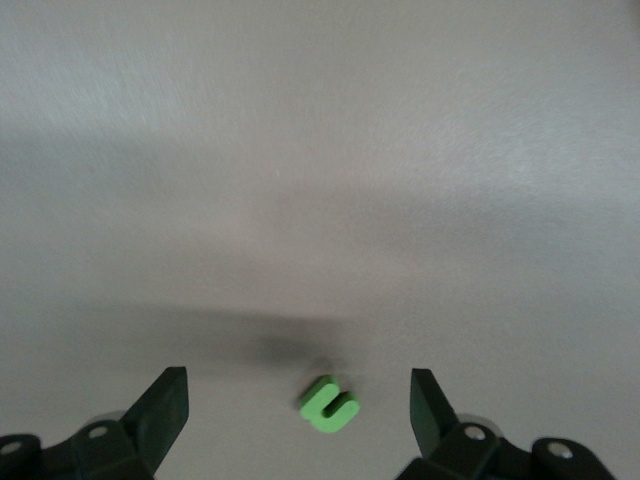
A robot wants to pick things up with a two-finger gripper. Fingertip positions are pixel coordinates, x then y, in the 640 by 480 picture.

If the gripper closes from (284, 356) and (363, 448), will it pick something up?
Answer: Yes

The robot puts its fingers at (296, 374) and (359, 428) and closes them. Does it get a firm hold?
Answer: Yes

